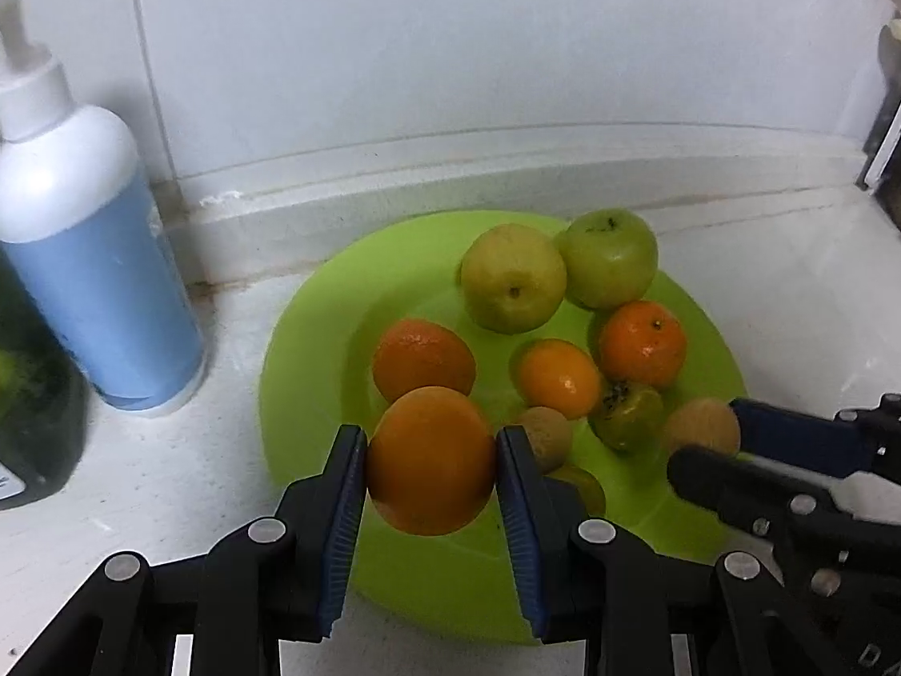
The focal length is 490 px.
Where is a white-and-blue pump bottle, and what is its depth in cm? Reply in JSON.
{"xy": [69, 206], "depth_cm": 11.4}
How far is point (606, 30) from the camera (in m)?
0.233
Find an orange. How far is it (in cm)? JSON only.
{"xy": [429, 466], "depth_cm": 10.7}
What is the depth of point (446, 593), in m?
0.145
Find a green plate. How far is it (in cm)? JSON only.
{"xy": [451, 585], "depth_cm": 14.8}
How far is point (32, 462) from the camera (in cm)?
14.7
